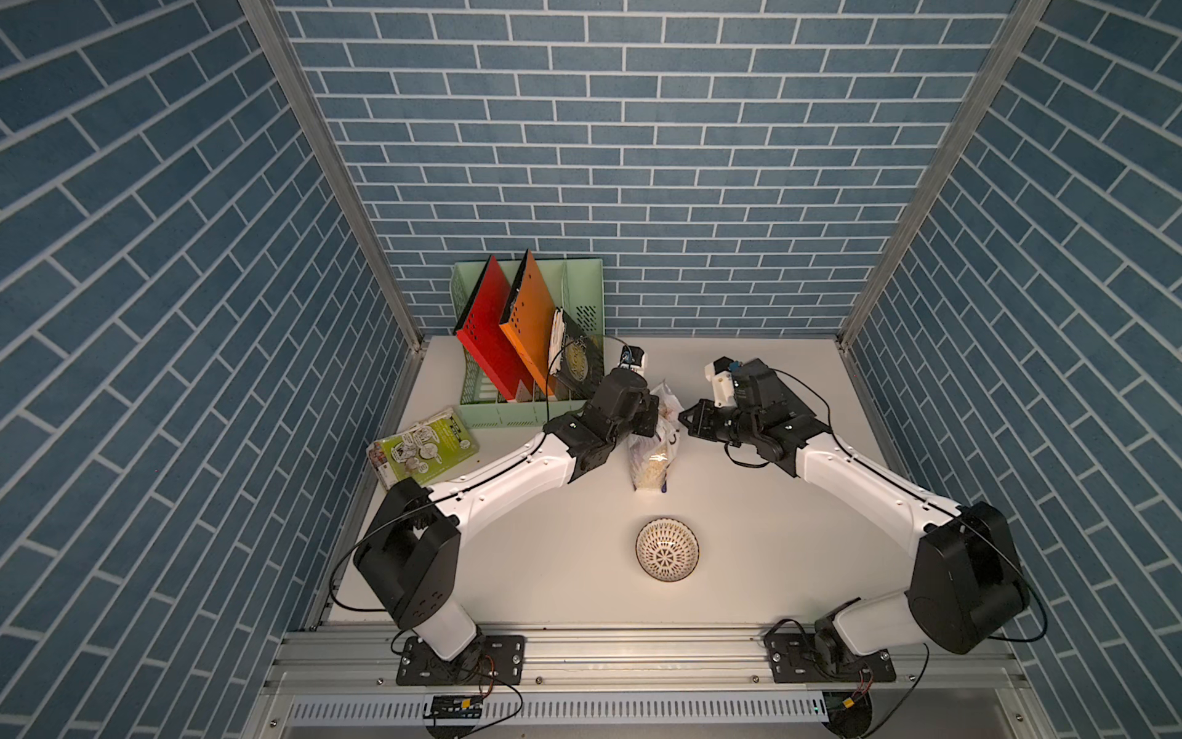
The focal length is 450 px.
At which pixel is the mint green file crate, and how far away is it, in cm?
(574, 286), 105.6 cm
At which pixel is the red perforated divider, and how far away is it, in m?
(478, 324), 0.865 m
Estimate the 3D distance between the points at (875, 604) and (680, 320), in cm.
80.6
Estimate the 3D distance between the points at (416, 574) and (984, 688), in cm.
90.6
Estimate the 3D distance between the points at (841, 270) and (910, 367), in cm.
28.1
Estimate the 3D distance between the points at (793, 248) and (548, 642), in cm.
96.9
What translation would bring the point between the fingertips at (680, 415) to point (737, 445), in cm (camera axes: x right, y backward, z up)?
7.8, 11.3, -3.9
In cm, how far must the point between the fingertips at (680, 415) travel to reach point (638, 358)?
19.0
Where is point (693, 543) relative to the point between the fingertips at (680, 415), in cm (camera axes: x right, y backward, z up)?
2.0, 2.9, -23.2
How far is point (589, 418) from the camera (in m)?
0.65
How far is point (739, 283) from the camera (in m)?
1.13
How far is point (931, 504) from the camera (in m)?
0.48
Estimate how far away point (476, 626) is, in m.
0.65
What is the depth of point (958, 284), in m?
0.88
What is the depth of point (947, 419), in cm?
90.7
